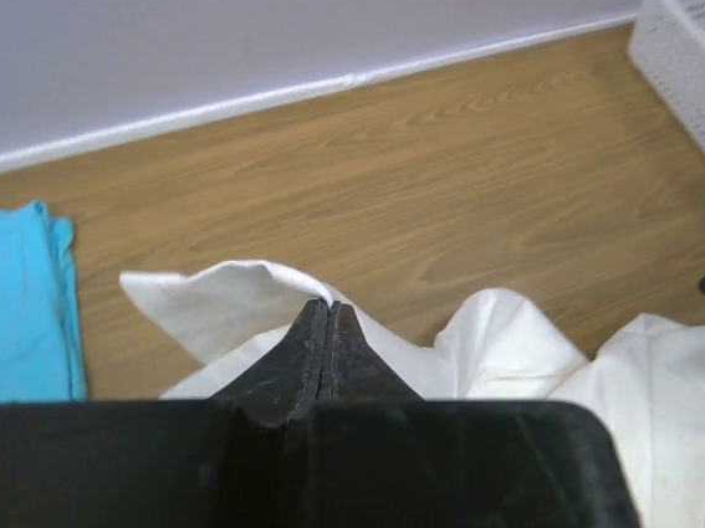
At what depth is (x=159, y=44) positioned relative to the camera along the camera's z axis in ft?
1.440

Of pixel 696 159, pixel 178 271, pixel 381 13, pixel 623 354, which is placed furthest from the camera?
pixel 696 159

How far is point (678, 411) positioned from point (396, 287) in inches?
9.88

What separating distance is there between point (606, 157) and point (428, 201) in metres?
0.210

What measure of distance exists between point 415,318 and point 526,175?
0.661 ft

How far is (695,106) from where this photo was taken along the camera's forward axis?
510 millimetres

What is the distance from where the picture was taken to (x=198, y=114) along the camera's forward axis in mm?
518

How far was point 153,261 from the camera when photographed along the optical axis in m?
0.449

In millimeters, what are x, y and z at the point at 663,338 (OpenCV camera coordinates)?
(271, 65, 421)

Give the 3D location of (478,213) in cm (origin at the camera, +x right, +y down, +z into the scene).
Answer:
(12.6, -5.1, 49.0)

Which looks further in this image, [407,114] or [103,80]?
[407,114]

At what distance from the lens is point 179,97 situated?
502mm

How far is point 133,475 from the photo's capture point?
0.031m

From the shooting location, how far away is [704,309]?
18.17 inches

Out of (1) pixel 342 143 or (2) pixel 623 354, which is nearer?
(2) pixel 623 354

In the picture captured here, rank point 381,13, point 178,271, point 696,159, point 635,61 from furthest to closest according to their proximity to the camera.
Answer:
point 635,61 → point 696,159 → point 381,13 → point 178,271

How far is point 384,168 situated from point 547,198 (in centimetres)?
17.1

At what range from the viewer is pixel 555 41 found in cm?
59.1

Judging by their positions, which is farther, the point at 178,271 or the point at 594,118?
the point at 594,118

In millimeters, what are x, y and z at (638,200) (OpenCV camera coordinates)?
(300, -66, 506)

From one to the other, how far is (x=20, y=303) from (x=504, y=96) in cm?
52.7

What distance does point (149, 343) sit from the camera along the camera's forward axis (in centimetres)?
42.0

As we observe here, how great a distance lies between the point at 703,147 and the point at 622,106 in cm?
9.6
